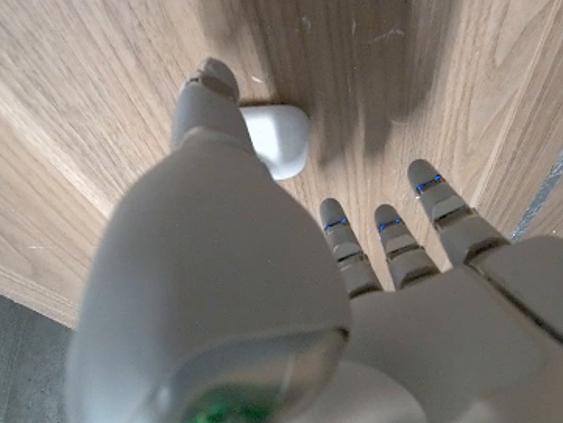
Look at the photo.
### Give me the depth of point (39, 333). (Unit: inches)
48.2in

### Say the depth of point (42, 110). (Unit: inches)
6.4in

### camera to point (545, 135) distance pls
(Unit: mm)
244mm

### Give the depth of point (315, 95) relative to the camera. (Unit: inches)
7.2in

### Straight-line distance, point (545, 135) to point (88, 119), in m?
0.296m

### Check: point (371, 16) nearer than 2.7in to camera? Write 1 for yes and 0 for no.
0

